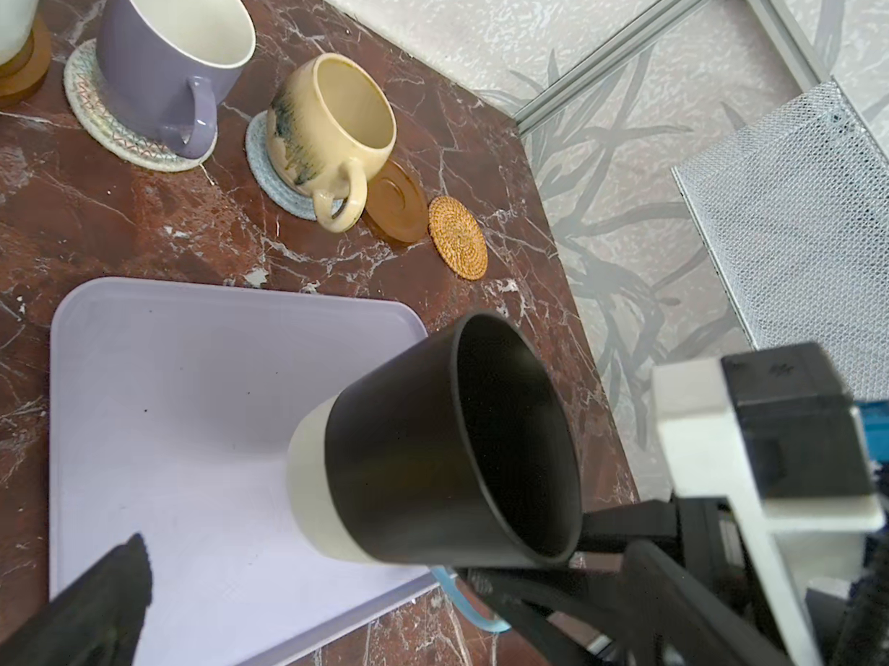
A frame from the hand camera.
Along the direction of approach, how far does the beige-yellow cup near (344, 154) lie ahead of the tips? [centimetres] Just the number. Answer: 31.9
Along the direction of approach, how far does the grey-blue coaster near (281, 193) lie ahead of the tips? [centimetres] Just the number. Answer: 35.5
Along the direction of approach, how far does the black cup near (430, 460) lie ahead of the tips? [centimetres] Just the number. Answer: 6.6
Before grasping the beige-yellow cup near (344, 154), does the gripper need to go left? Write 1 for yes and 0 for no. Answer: 1
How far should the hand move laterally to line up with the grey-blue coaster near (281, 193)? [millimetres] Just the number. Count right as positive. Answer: -83
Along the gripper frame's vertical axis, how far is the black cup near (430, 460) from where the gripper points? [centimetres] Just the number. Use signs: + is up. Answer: -3.7
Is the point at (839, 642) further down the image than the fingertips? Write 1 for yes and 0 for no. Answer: 1
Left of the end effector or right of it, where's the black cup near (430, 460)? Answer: right
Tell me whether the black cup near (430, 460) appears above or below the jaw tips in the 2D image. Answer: above
